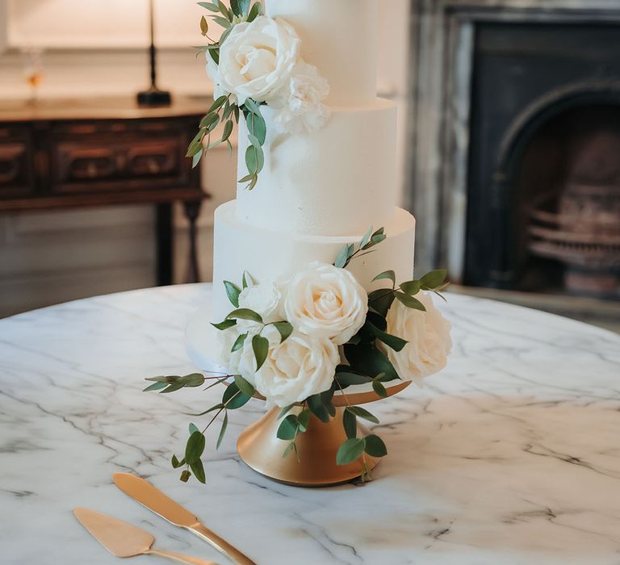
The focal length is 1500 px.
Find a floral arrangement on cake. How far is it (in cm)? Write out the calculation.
Pixel: (320, 349)
Endpoints: (148, 388), (446, 284)
Apparent size = √((446 − 148)² + (388 − 284)²) = 316 px
True size ≈ 37.4 cm
Distance from the camera = focal length × true size ÷ apparent size = 1500 × 37.4 ÷ 316 = 177.5 cm
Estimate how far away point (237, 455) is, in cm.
198.6
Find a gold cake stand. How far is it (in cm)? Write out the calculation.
Pixel: (307, 445)
Endpoints: (246, 463), (408, 386)
Apparent size = √((408 − 246)² + (463 − 386)²) = 179 px
True size ≈ 22.9 cm
Distance from the camera = focal length × true size ÷ apparent size = 1500 × 22.9 ÷ 179 = 191.9 cm
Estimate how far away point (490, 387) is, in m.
2.24
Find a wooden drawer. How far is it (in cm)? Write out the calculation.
Pixel: (117, 163)
Endpoints: (52, 166), (183, 160)
Apparent size = √((183 − 52)² + (166 − 160)²) = 131 px
True size ≈ 33.8 cm
Distance from the camera = focal length × true size ÷ apparent size = 1500 × 33.8 ÷ 131 = 387.0 cm
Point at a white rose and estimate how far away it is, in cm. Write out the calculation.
Pixel: (418, 339)
Endpoints: (416, 295), (420, 381)
Apparent size = √((420 − 416)² + (381 − 295)²) = 86 px
True size ≈ 10.5 cm
Distance from the camera = focal length × true size ÷ apparent size = 1500 × 10.5 ÷ 86 = 183.1 cm
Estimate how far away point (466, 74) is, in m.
4.56
